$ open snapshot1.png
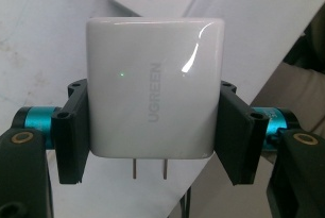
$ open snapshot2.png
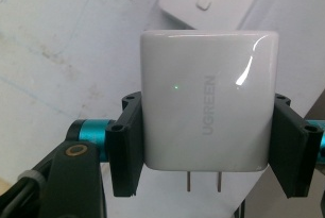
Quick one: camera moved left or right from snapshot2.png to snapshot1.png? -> right
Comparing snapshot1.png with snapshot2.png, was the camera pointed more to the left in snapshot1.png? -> no
